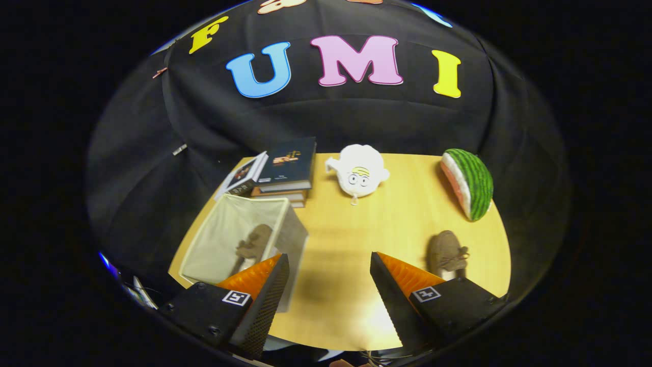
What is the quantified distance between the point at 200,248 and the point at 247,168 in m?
0.38

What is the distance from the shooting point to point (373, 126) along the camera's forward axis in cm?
73.1

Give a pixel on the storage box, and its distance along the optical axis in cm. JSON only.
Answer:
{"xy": [219, 234], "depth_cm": 34.5}

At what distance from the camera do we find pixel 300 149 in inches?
22.19

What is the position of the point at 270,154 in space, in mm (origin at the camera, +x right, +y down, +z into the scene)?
(-216, -150, 568)

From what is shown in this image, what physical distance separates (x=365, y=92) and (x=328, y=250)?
714mm

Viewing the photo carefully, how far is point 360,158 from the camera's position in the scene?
0.49 m

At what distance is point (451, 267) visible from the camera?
0.773 feet

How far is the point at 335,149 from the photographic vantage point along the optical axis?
2.770 feet

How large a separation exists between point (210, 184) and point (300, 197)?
2.872 feet

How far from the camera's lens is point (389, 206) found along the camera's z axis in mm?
472

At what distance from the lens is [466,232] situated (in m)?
0.34

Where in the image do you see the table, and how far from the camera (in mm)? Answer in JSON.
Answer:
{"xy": [346, 285], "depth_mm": 314}

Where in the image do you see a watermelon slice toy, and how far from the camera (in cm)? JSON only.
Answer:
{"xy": [471, 183], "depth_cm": 35.6}

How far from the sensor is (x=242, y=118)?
0.71 metres

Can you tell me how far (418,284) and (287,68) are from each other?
84.5 cm

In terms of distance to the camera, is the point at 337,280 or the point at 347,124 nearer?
the point at 337,280

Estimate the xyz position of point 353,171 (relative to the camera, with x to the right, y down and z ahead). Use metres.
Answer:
(0.066, -0.062, 0.478)

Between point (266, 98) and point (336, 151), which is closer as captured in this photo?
point (266, 98)

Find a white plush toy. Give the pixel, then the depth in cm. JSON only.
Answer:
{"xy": [358, 173], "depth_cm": 47.4}

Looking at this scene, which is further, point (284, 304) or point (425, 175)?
point (425, 175)
